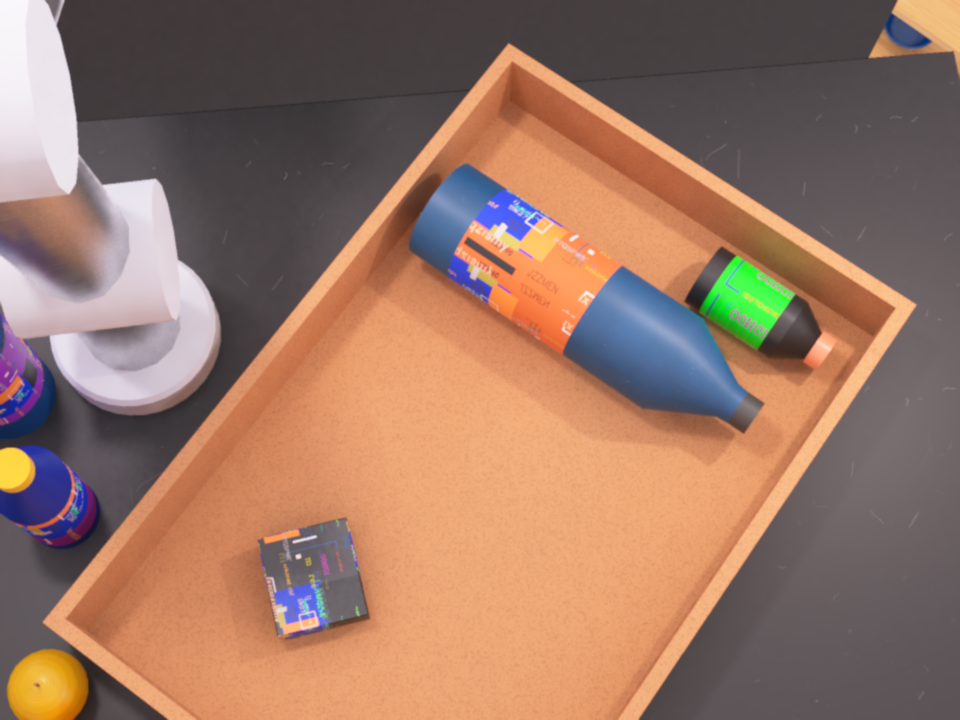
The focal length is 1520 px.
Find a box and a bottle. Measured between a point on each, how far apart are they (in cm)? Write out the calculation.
Box: pixel (313, 579), depth ≈ 119.0 cm
Bottle: pixel (46, 497), depth ≈ 111.6 cm
Gap in the image plane ≈ 20.1 cm
Depth gap = 119.0 - 111.6 = 7.4 cm
Distance = √(gap in the image plane² + depth gap²) = √(20.1² + 7.4²) = 21.4 cm
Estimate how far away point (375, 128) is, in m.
1.343
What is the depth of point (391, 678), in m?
1.194
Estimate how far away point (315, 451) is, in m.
1.250
